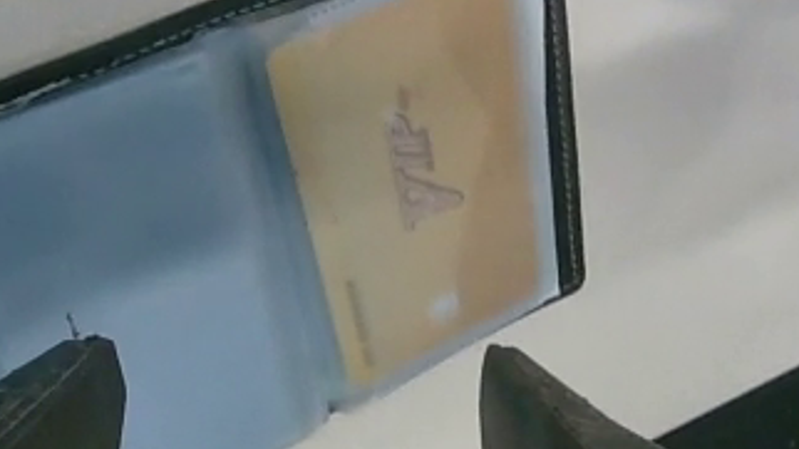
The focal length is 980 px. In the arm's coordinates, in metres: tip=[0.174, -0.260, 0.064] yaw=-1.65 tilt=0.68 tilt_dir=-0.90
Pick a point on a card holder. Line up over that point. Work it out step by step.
Card holder: pixel (296, 189)
Spot straight below the gripper: (176, 240)
Gap right in the picture ~ 0.026 m
Gap up in the picture ~ 0.006 m
Picture right, in the arm's axes = (cos(yaw), sin(yaw)) = (cos(-1.65), sin(-1.65)) = (-0.079, -0.997)
Picture up, in the arm's axes = (-sin(yaw), cos(yaw)) = (0.997, -0.079)
Move = gap right * picture right + gap up * picture up = 0.026 * (-0.079, -0.997) + 0.006 * (0.997, -0.079) = (0.004, -0.026) m
New position = tip + move = (0.174, -0.260) + (0.004, -0.026) = (0.178, -0.286) m
Length of the move = sqrt(0.004**2 + (-0.026)**2) = 0.026 m
Lined up before moving (within 0.02 m)? 0.026 >= 0.02, so no
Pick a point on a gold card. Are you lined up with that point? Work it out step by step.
Gold card: pixel (400, 97)
Spot straight below the gripper: (176, 240)
Gap right in the picture ~ 0.049 m
Gap up in the picture ~ 0.022 m
Picture right, in the arm's axes = (cos(yaw), sin(yaw)) = (cos(-1.65), sin(-1.65)) = (-0.079, -0.997)
Picture up, in the arm's axes = (-sin(yaw), cos(yaw)) = (0.997, -0.079)
Move = gap right * picture right + gap up * picture up = 0.049 * (-0.079, -0.997) + 0.022 * (0.997, -0.079) = (0.018, -0.051) m
New position = tip + move = (0.174, -0.260) + (0.018, -0.051) = (0.192, -0.311) m
Length of the move = sqrt(0.018**2 + (-0.051)**2) = 0.054 m
Lined up (within 0.02 m)? 0.054 >= 0.02, so no
